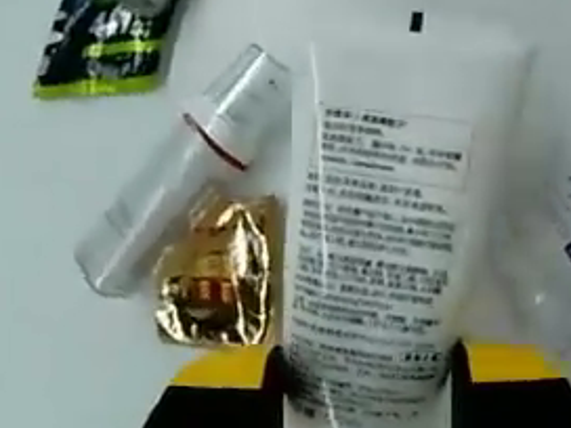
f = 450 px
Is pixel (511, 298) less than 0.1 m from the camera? No.
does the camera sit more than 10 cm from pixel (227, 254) Yes.
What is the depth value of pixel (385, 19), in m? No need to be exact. 0.18 m.
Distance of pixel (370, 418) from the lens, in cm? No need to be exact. 11 cm.
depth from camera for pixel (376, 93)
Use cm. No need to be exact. 9 cm.
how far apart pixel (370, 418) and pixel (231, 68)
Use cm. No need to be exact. 14 cm.
